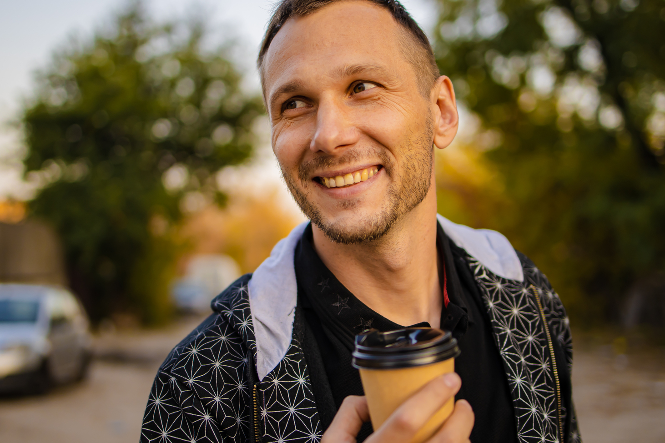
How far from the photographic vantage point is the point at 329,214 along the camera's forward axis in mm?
1729

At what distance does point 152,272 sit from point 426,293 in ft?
72.2

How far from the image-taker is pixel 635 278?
1551 centimetres

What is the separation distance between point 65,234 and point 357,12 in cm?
2099

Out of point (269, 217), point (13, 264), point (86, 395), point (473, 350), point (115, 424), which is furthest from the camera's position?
point (269, 217)

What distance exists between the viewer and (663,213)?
38.3 ft

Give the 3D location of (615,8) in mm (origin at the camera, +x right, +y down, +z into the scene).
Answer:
(5477, -4124, 11982)

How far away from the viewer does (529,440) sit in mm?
1740

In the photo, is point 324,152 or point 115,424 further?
point 115,424

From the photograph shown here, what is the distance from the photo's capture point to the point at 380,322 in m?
1.75

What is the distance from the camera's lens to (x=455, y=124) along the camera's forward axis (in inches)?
83.6

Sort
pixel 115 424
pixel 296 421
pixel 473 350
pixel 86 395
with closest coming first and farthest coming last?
1. pixel 296 421
2. pixel 473 350
3. pixel 115 424
4. pixel 86 395

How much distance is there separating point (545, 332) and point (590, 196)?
1280 cm

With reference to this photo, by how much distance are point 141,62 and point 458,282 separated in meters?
23.0

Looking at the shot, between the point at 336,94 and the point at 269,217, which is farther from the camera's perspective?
the point at 269,217

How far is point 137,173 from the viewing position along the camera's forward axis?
21.3m

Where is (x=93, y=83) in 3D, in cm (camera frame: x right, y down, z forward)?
(-817, -470, 2078)

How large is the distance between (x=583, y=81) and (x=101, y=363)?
13141 mm

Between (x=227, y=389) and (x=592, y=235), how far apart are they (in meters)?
16.0

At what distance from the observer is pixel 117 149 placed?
2163 cm

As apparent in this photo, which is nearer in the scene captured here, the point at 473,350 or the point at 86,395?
the point at 473,350

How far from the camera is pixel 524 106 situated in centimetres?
1514

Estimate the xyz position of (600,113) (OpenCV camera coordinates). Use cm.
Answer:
(573, -231, 1317)
